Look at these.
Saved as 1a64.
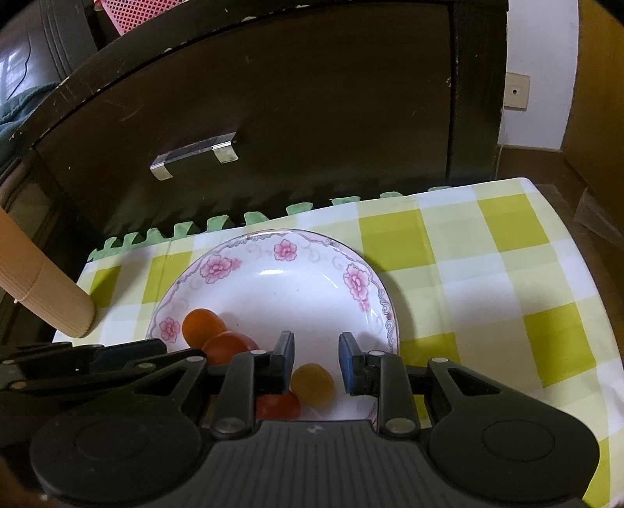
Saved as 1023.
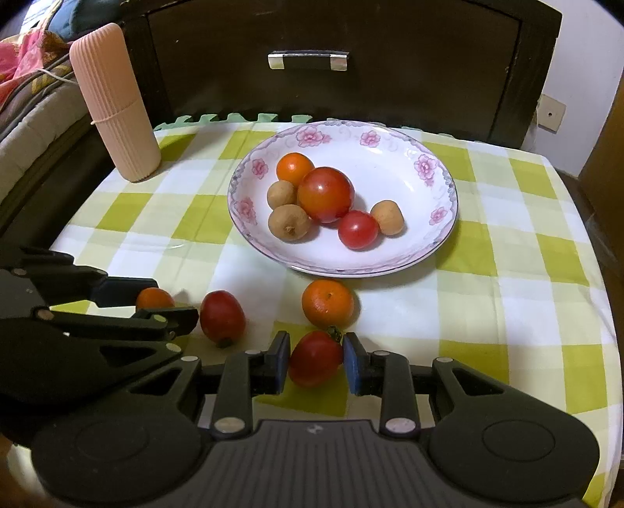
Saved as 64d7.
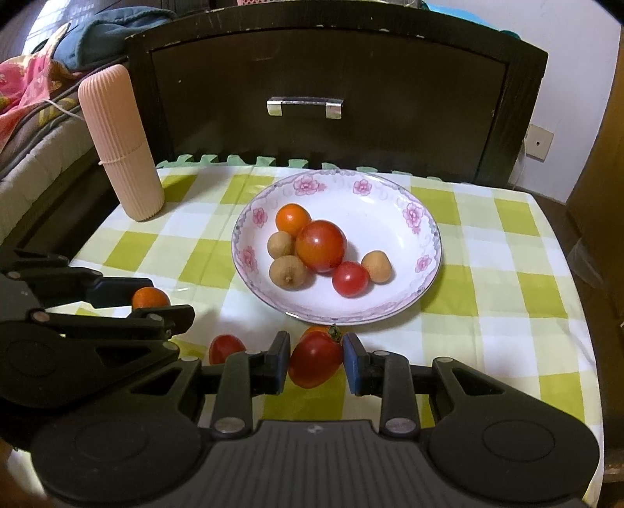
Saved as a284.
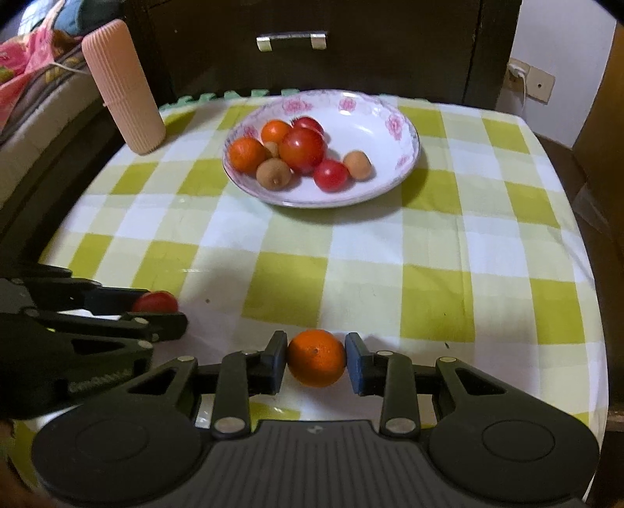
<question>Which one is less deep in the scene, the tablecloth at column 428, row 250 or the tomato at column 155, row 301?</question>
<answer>The tomato, I think.</answer>
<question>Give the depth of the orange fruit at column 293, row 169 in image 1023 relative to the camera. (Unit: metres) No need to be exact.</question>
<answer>Somewhere near 0.23 metres.</answer>
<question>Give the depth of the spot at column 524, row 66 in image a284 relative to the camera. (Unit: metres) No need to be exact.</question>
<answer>The camera is 0.46 metres from the spot at column 524, row 66 in image a284.</answer>
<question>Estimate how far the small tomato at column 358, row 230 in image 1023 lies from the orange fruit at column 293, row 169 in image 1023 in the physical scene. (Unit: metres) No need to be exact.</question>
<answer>Looks like 0.08 metres.</answer>
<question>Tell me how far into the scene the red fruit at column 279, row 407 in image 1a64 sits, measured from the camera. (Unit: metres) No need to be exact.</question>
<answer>0.16 metres or so.</answer>
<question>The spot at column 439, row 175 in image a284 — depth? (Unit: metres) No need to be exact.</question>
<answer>The depth is 0.26 metres.</answer>
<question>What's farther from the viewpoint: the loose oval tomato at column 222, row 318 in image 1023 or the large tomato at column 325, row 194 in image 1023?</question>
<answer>I'd go with the large tomato.</answer>
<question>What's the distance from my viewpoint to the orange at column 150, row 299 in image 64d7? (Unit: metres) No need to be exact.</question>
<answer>Roughly 0.16 metres from the viewpoint.</answer>
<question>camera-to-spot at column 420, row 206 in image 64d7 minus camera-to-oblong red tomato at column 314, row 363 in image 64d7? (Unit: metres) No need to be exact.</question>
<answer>The spot at column 420, row 206 in image 64d7 is 0.13 metres farther back.</answer>
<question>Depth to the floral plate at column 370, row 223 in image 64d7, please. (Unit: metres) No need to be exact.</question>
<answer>Around 0.29 metres.</answer>
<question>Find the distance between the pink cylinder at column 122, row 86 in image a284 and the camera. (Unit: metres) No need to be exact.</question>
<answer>The depth is 0.23 metres.</answer>
